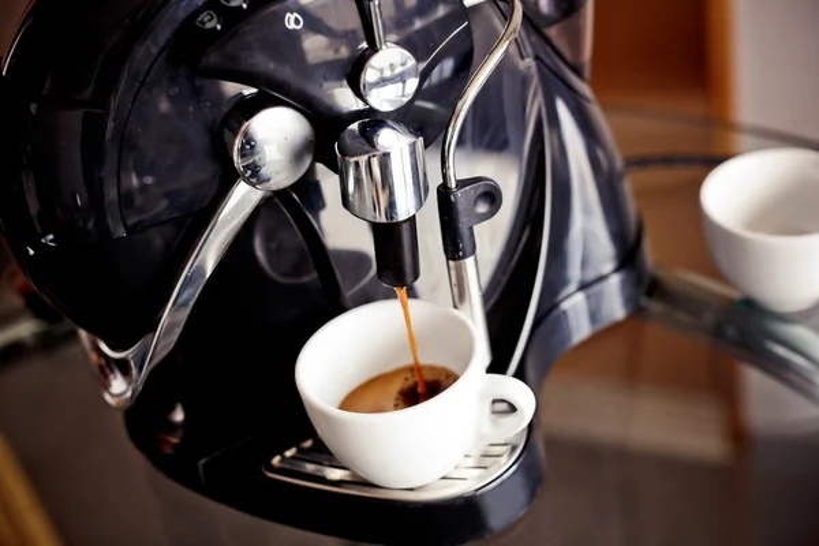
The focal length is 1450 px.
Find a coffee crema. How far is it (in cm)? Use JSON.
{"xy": [397, 389], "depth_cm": 55.0}
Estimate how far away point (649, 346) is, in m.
0.658
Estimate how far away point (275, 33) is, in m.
0.484
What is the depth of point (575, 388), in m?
0.636
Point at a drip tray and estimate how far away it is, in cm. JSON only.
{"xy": [351, 483], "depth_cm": 54.7}
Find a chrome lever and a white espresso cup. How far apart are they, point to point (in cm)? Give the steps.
Chrome lever: at (260, 174), depth ≈ 49.7 cm
White espresso cup: at (417, 425), depth ≈ 49.6 cm
Offset in the image plane ≈ 10.1 cm
Depth offset = 49.7 − 49.6 = 0.1 cm
Straight-line distance = √(offset in the image plane² + depth offset²) = √(10.1² + 0.1²) = 10.1 cm
